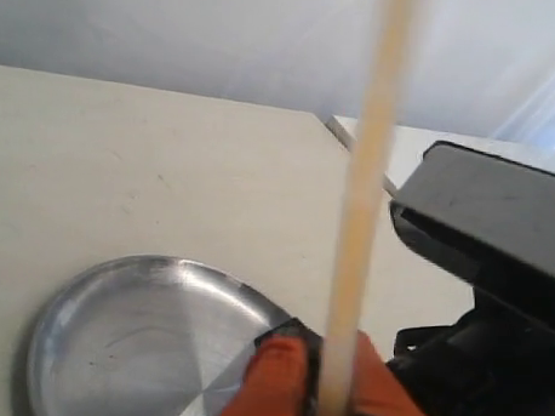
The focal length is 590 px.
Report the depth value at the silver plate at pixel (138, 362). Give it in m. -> around 0.453 meters
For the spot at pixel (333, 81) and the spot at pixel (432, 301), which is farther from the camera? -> the spot at pixel (333, 81)
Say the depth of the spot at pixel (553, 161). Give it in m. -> around 1.743 meters
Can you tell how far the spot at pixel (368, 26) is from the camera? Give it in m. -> around 1.063 meters
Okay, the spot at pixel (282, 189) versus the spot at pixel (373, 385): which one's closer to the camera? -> the spot at pixel (373, 385)
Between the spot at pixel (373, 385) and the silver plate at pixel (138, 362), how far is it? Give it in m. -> around 0.389 meters
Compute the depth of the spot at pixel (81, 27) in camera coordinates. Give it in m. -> around 0.790 meters
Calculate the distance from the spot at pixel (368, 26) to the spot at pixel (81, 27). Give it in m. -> around 0.504 meters
